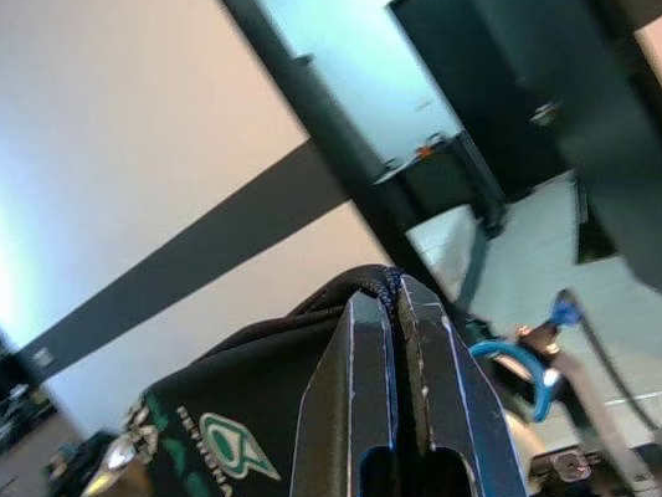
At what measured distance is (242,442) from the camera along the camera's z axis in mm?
197

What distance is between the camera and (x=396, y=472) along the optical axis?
67 mm

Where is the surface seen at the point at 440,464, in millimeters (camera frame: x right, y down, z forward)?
(14, 28, 66)

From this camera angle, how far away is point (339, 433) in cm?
6.7

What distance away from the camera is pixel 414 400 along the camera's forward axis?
0.074 meters

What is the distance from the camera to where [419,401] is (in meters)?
0.073

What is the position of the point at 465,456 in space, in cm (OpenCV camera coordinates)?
(1.7, 2.6, 6.5)

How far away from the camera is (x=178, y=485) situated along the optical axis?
232 mm

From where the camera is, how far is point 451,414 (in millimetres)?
70

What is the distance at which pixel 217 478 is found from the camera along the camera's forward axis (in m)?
0.212

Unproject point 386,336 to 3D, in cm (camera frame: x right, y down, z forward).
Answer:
(0.9, 1.5, 8.6)

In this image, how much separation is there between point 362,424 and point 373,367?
11 mm

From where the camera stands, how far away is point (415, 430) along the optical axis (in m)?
0.070

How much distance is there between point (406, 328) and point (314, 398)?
21mm
